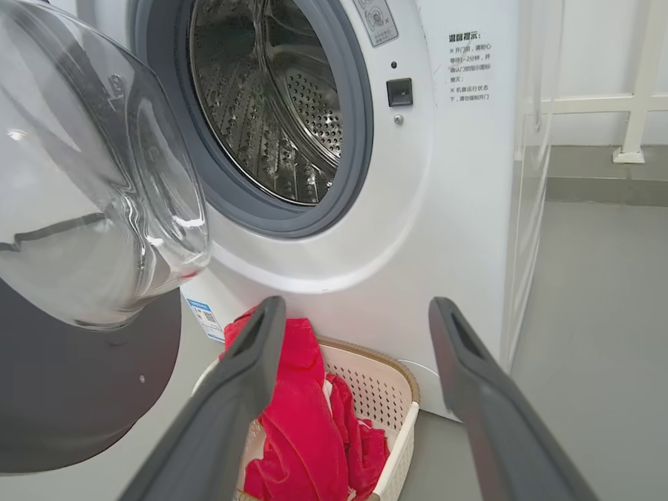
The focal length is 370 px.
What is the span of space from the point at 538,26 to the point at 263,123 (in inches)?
19.09

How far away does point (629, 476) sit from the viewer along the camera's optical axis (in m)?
0.42

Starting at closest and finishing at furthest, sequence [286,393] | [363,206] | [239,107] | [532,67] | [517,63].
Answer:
[517,63], [532,67], [363,206], [286,393], [239,107]

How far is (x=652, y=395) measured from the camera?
1.634ft

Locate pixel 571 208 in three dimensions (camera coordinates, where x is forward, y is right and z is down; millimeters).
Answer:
(985, 663, -116)

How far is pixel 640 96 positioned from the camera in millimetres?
849

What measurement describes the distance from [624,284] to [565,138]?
52.7 cm

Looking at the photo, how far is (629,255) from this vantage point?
0.77 m

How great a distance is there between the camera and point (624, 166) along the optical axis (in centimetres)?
92.4

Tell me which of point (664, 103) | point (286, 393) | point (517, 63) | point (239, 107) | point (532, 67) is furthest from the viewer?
point (664, 103)

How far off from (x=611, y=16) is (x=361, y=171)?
0.95 m

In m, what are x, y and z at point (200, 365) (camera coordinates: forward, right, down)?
(0.742, -0.269, 0.232)

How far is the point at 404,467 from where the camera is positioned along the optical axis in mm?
424

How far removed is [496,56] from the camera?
24.6cm

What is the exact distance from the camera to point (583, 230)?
885mm

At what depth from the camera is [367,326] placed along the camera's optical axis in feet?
1.57

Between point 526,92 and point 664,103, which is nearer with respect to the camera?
point 526,92

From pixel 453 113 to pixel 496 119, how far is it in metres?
0.03

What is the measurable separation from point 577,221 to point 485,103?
2.745ft

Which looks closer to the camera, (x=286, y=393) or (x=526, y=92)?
(x=526, y=92)

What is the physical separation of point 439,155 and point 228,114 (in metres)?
0.41

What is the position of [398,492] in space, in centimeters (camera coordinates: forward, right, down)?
(42.9, 7.7, 28.7)
